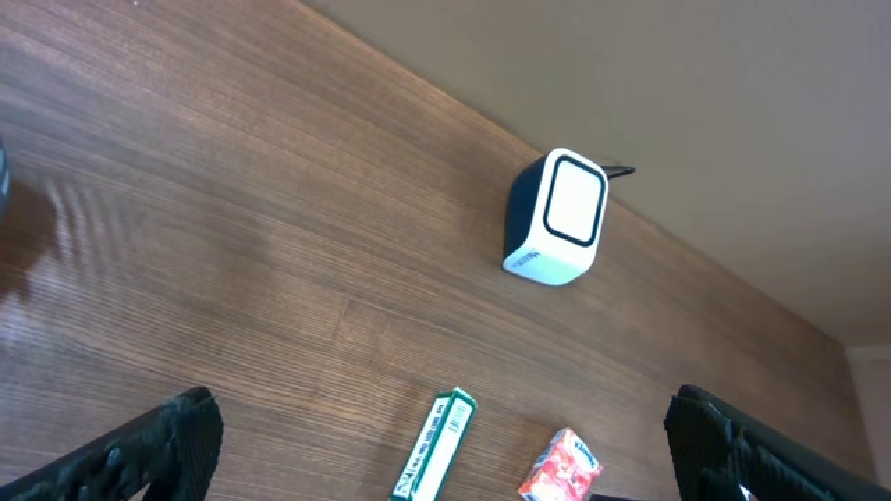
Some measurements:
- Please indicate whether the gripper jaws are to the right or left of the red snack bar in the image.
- Left.
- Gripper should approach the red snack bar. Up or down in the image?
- Down.
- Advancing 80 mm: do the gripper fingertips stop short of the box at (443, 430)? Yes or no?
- Yes.
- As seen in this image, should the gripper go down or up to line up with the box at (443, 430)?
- Down.
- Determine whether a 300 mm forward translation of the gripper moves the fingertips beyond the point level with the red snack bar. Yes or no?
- Yes.
